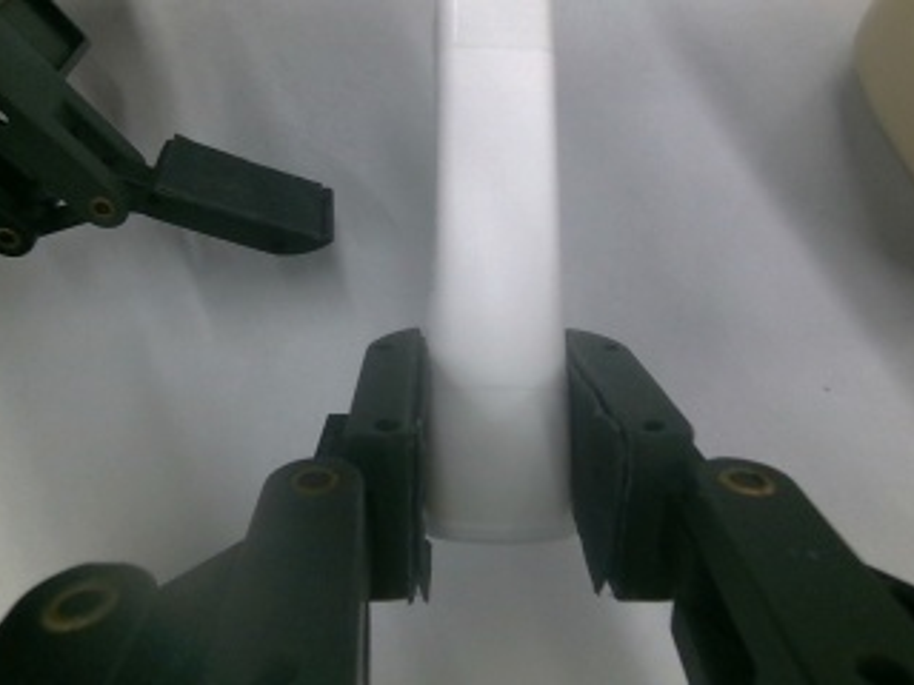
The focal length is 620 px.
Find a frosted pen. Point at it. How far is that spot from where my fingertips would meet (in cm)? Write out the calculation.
Where the fingertips would meet: pixel (485, 377), depth ≈ 11.2 cm
Frosted pen: pixel (498, 460), depth ≈ 7.6 cm
Forward = object depth − fingertip depth = 7.6 − 11.2 = -3.6 cm
Right of the fingertips ≈ -0.1 cm
Down from the fingertips ≈ 0.8 cm
Straight-line distance = √(forward² + right² + down²) = √((-3.6)² + (-0.1)² + 0.8²) = 3.7 cm
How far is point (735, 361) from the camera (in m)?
0.143
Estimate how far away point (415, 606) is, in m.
0.142
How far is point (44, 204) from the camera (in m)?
0.130
